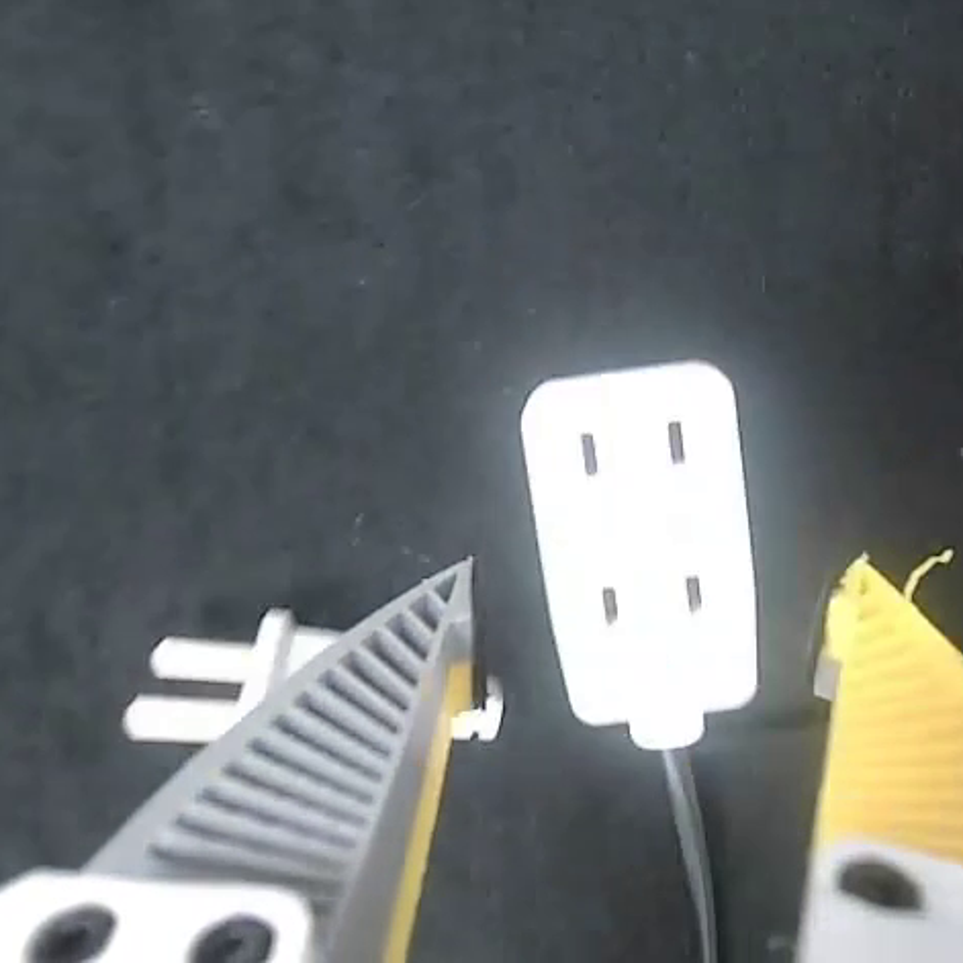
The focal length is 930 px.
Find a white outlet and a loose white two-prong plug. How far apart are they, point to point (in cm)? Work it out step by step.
White outlet: pixel (632, 544), depth ≈ 12.8 cm
Loose white two-prong plug: pixel (262, 665), depth ≈ 14.4 cm
Difference in the image plane ≈ 6.0 cm
Depth difference = 14.4 - 12.8 = 1.6 cm
Distance = √(difference in the image plane² + depth difference²) = √(6.0² + 1.6²) = 6.2 cm
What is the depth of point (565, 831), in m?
0.150
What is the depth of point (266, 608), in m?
0.148
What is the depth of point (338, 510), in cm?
14.6
